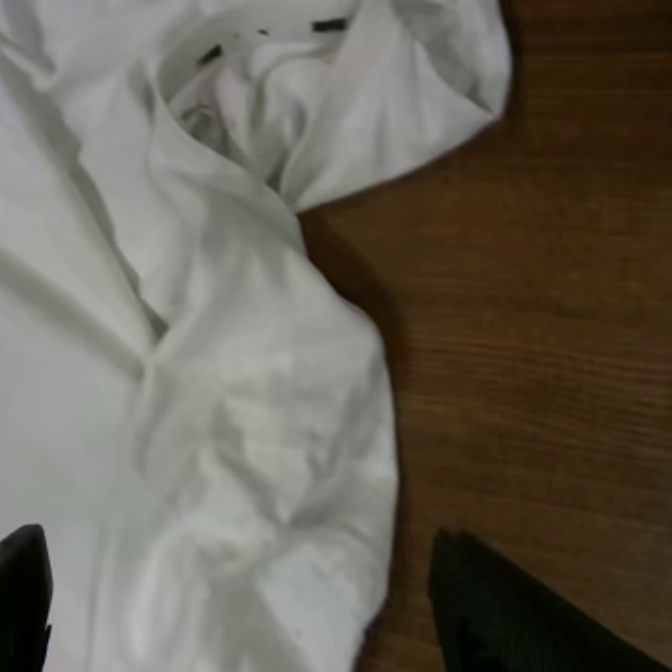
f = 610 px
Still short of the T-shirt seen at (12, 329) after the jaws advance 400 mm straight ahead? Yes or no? no
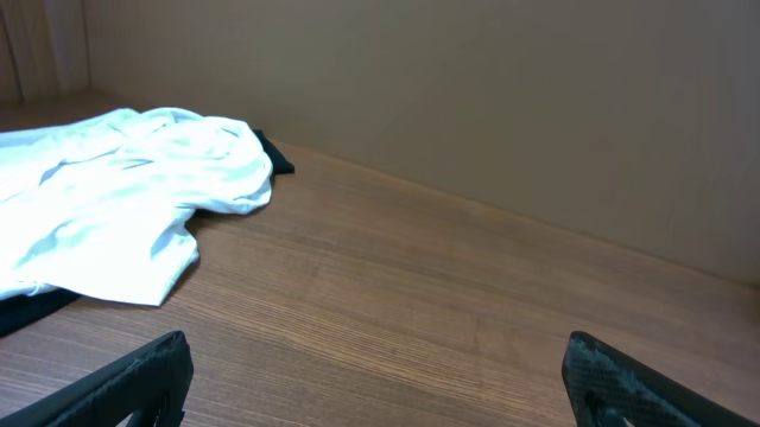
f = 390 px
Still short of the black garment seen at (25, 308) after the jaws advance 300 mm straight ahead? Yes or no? no
